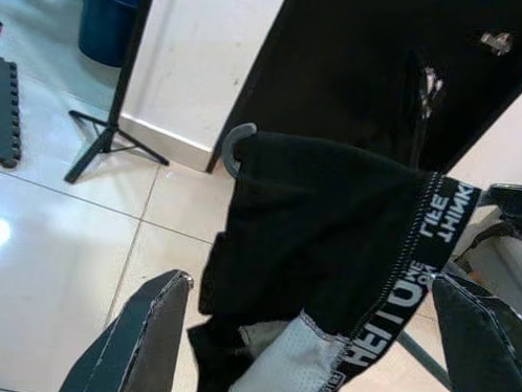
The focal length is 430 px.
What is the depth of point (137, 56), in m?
1.18
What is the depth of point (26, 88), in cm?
126.6
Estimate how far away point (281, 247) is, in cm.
28.3
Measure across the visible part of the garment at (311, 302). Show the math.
Physical size ≈ 15.1 cm
Edge pixels: (203, 274), (404, 326)
Apparent size = √((404 − 203)² + (326 − 274)²) = 208 px
